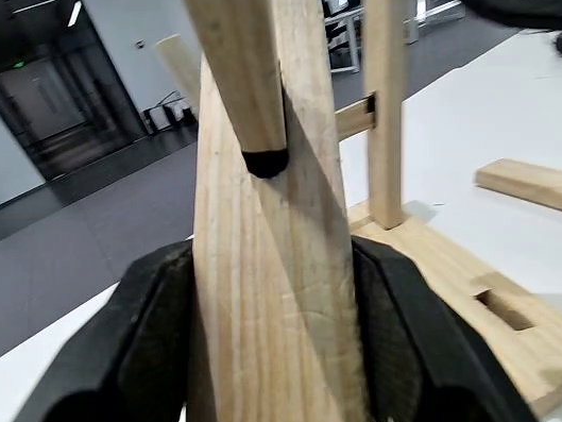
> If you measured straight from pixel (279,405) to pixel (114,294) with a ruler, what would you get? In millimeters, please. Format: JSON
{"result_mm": 44}
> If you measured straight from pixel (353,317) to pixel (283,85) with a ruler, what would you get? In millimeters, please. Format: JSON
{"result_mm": 69}
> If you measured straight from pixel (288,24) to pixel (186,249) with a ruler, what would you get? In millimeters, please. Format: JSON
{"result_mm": 78}
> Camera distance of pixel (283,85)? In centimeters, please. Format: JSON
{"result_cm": 9.9}
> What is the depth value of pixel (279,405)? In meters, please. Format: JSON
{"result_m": 0.070}
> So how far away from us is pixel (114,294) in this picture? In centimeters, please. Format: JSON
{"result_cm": 7.0}
